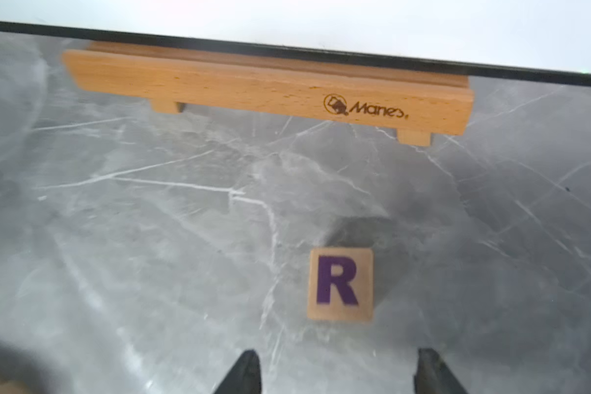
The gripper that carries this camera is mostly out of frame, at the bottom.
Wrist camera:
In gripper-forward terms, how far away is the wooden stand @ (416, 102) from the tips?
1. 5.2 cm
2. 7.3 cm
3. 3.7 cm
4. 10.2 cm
2. 7.3 cm
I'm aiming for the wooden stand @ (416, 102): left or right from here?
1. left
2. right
2. right
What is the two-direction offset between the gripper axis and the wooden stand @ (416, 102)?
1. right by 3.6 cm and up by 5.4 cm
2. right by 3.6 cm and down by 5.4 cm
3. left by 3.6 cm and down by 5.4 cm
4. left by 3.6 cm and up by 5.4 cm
1. right by 3.6 cm and up by 5.4 cm
